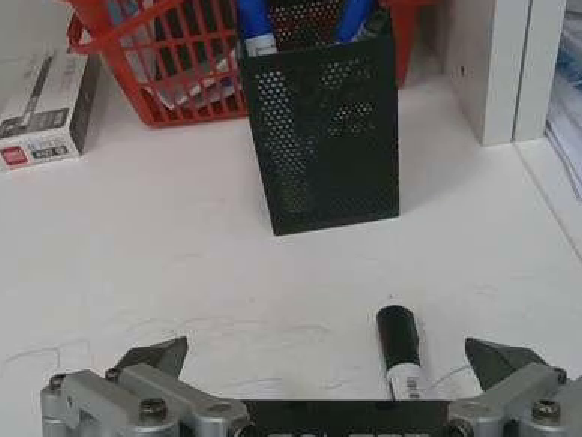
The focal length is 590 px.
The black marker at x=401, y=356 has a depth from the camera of 9.8 in.
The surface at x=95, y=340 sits 11.6 in from the camera.
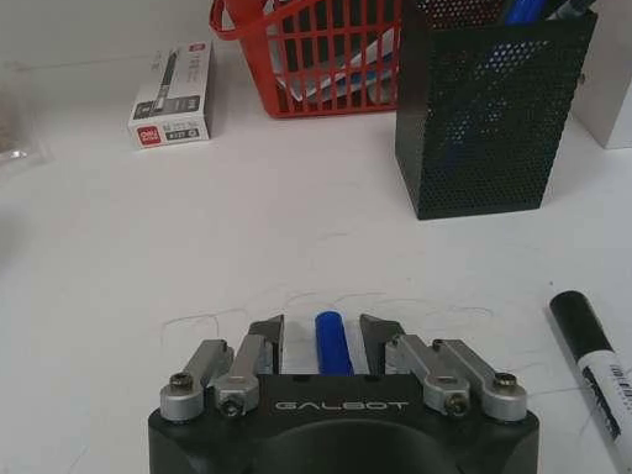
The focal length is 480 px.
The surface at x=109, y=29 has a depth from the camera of 18.7 in.
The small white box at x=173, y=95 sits 14.7 in from the camera.
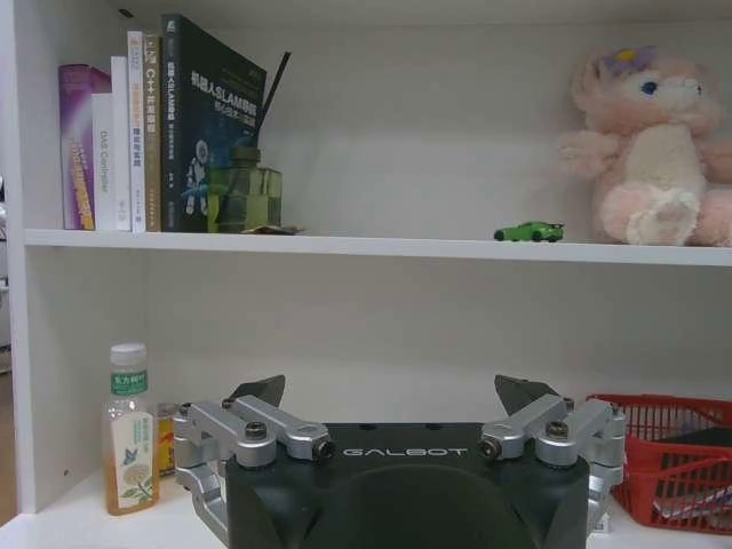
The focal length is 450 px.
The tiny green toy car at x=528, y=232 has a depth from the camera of 20.4 in.
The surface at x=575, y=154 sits 22.4 in from the camera.
